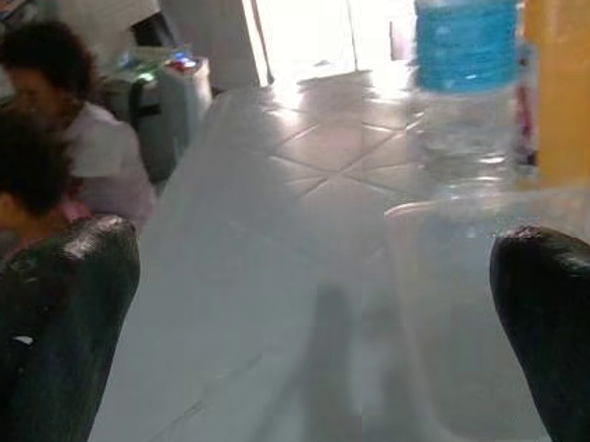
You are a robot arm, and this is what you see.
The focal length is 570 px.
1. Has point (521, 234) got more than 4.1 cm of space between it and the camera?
yes
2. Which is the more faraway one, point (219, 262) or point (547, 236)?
point (219, 262)
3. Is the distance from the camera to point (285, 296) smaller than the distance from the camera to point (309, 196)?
yes
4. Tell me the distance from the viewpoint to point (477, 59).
32.9 cm
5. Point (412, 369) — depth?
27.4 cm
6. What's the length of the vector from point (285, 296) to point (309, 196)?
14.1 cm
